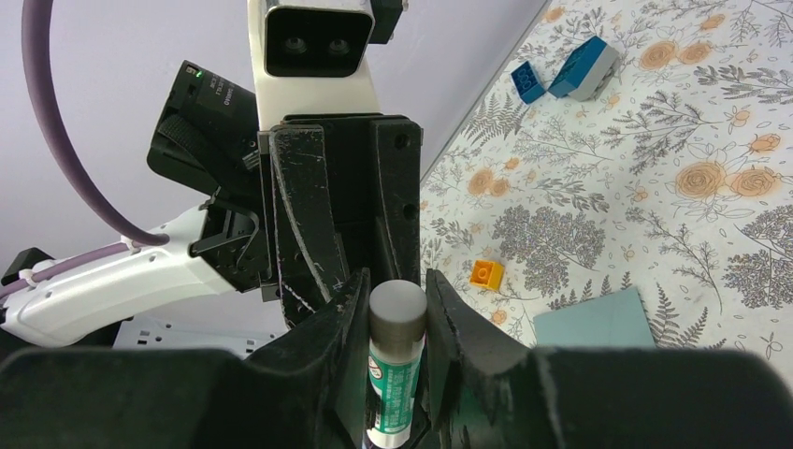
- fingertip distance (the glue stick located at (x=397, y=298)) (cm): 1.8
